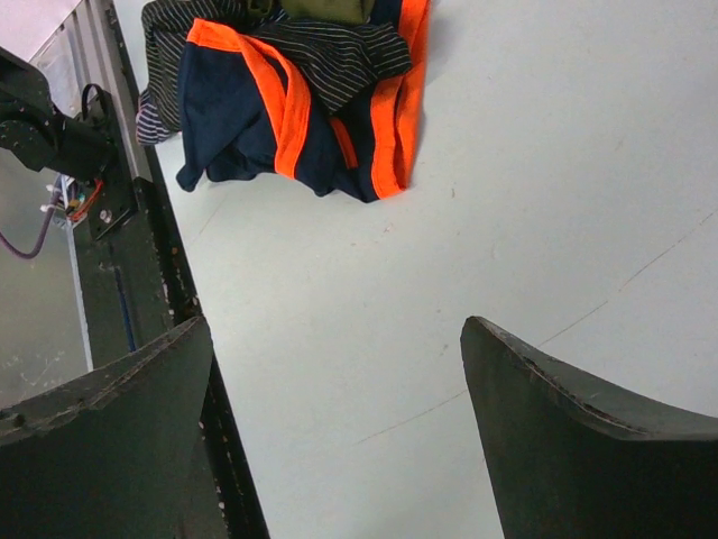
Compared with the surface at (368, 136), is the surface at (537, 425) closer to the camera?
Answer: yes
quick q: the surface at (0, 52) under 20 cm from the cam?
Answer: no
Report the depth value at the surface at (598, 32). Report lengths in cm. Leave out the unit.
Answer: 32.7
